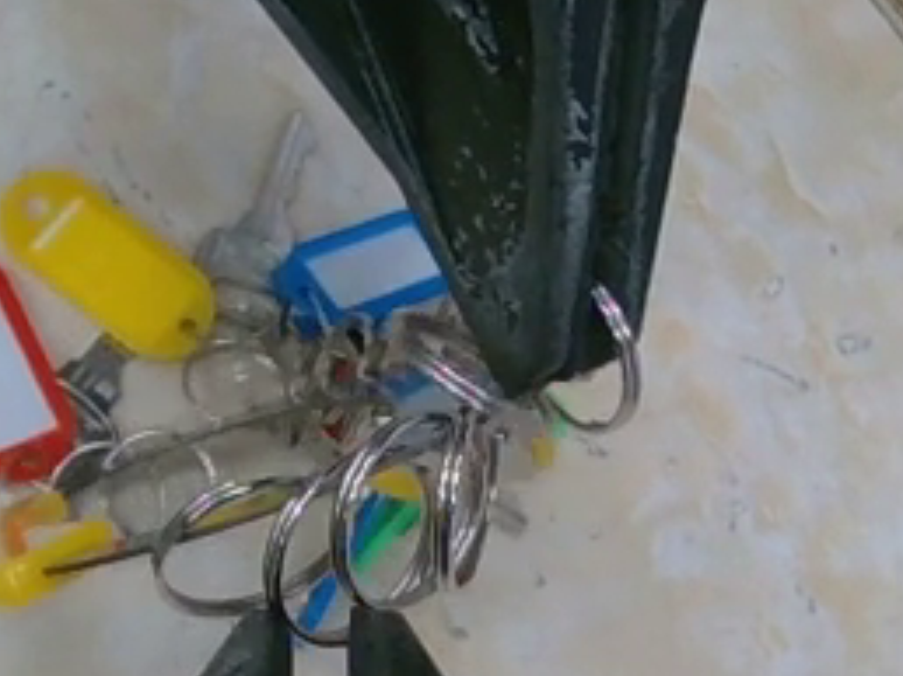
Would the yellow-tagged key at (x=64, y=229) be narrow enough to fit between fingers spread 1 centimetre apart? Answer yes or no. No.
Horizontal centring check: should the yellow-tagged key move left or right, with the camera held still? Right.
